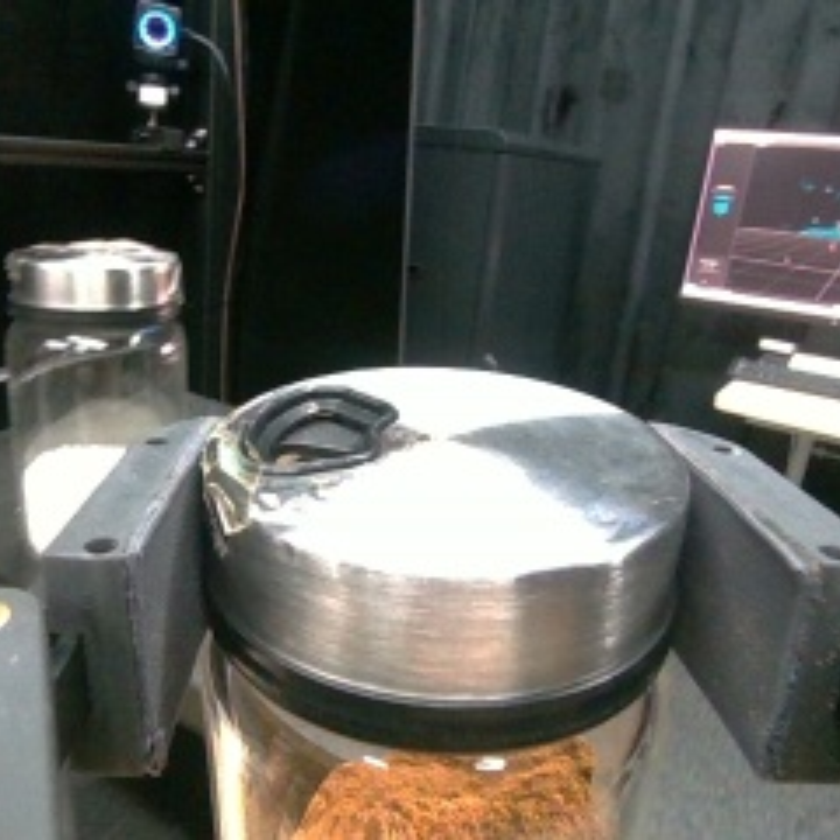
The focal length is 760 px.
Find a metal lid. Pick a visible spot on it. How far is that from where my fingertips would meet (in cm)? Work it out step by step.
Where the fingertips would meet: at (423, 464), depth ≈ 11.2 cm
Metal lid: at (99, 274), depth ≈ 22.8 cm
Ahead = object depth - fingertip depth = 22.8 - 11.2 = 11.6 cm
Right of the fingertips ≈ -8.8 cm
Down from the fingertips ≈ -5.0 cm
Distance = sqrt(ahead^2 + right^2 + down^2) = sqrt(11.6^2 + (-8.8)^2 + (-5.0)^2) = 15.4 cm
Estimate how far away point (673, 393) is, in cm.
238.3
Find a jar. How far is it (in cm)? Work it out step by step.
Position in the image: (92, 351)
Edge pixels: (8, 397), (183, 397)
Size in the image = 183 - 8 = 175 px
Physical size ≈ 5.4 cm
Depth = focal length * physical size / size in the image = 760 * 5.4 / 175 = 23.5 cm
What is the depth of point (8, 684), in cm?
5.9
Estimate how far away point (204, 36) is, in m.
1.273
